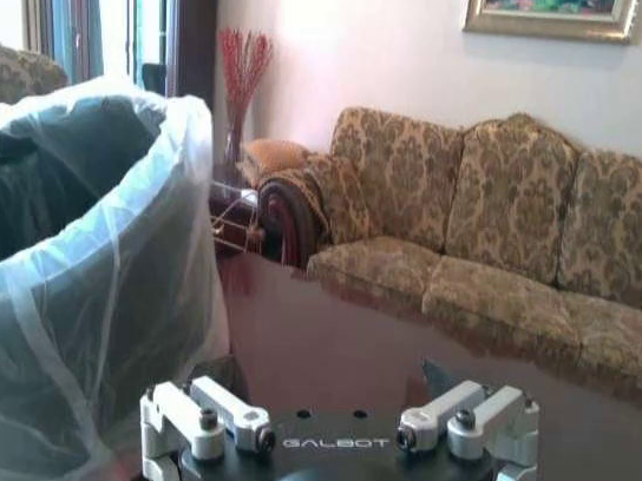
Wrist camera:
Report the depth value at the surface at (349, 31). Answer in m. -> 2.551 m
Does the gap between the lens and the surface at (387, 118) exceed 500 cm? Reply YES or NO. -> NO
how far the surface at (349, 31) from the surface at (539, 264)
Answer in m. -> 1.565 m
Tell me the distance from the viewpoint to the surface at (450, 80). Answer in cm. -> 235.0 cm
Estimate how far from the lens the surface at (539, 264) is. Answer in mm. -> 1949 mm
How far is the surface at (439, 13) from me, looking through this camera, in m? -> 2.328 m
